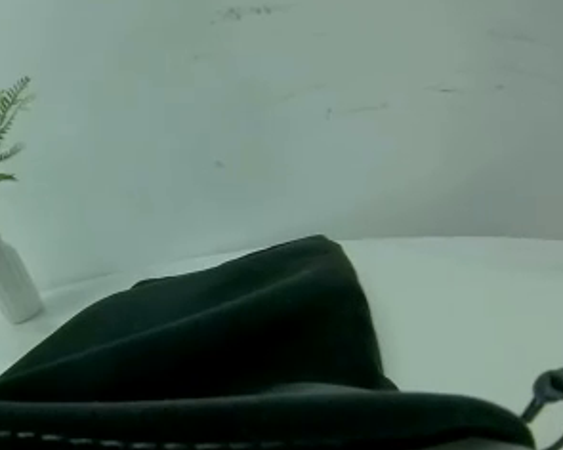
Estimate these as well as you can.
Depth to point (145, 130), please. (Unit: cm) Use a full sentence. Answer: The distance from the camera to point (145, 130) is 37.0 cm.
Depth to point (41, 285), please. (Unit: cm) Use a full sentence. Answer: The distance from the camera to point (41, 285) is 39.6 cm.
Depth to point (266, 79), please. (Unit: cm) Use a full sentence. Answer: The distance from the camera to point (266, 79) is 37.7 cm.
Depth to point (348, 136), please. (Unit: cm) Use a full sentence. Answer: The distance from the camera to point (348, 136) is 41.2 cm.
